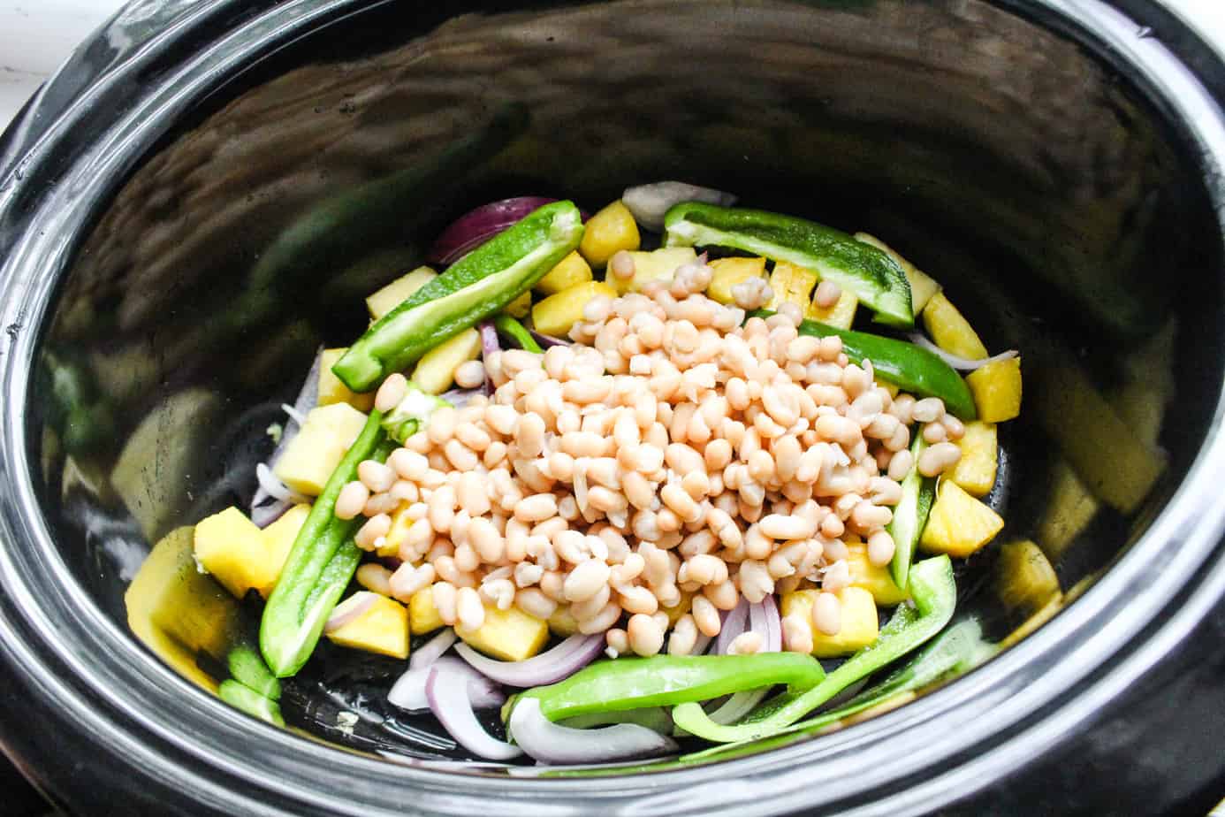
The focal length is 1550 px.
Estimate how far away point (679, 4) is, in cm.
45.2
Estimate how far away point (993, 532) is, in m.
0.435
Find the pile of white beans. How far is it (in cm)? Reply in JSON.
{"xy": [650, 473], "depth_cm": 41.3}
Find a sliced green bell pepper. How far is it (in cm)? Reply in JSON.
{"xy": [672, 680], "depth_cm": 40.2}
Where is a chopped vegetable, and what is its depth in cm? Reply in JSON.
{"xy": [462, 294], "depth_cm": 46.6}
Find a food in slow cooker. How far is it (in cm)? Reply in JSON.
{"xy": [637, 484], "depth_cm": 41.1}
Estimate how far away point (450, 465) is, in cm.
44.7
